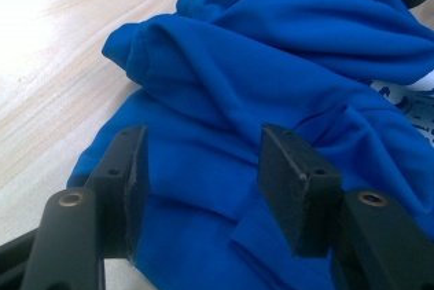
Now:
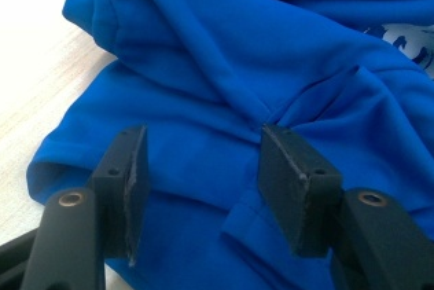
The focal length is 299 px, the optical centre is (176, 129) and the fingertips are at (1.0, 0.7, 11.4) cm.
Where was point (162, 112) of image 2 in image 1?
[181, 135]
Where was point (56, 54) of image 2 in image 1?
[89, 80]
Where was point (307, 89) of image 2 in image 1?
[304, 122]
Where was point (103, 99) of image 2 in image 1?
[129, 122]
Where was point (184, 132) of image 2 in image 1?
[200, 153]
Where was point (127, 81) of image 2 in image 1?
[150, 108]
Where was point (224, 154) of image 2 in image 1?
[234, 173]
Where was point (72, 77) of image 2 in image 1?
[102, 101]
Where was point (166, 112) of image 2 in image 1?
[185, 135]
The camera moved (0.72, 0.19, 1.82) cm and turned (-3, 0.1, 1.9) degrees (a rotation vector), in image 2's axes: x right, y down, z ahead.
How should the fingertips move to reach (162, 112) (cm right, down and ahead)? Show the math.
Match in image 1: (181, 135)
Lens distortion: small
With the camera's turn undone = (181, 135) rotated by (3, -0.1, -1.9) degrees = (180, 119)
Parallax in x = 180 - 162 = 18 px
Pixels from centre = 180 - 176 = 4 px
Depth = (focal length * move right - pixels from centre * move ahead) / parallax = (299 * 0.72 - 4 * 1.82) / 18 = (215.28 - 7.28) / 18 = 208 / 18 = 11.6 cm
Right of the camera = (x - centre x) * depth / focal length = (162 - 176) * 11.6 / 299 = -0.5 cm
Down from the camera = (y - centre y) * depth / focal length = (112 - 129) * 11.6 / 299 = -0.7 cm
Offset = (right, down, depth) - fingertips = (-0.5, -0.7, 11.6) - (1.0, 0.7, 11.4) = (-1.5, -1.4, 0.2) cm
If I closed now, would that point be between the fingertips? maybe
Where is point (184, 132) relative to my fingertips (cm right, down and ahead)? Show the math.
Match in image 1: (200, 153)
Lens distortion: small
With the camera's turn undone = (200, 153) rotated by (3, -0.1, -1.9) degrees = (200, 136)
Parallax in x = 200 - 184 = 16 px
Pixels from centre = 200 - 176 = 24 px
Depth = (focal length * move right - pixels from centre * move ahead) / parallax = (299 * 0.72 - 24 * 1.82) / 16 = (215.28 - 43.68) / 16 = 171.6 / 16 = 10.7 cm
Right of the camera = (x - centre x) * depth / focal length = (184 - 176) * 10.7 / 299 = 0.3 cm
Down from the camera = (y - centre y) * depth / focal length = (132 - 129) * 10.7 / 299 = 0.1 cm
Offset = (right, down, depth) - fingertips = (0.3, 0.1, 10.7) - (1.0, 0.7, 11.4) = (-0.7, -0.6, -0.7) cm
If I closed now, would that point be between the fingertips? yes
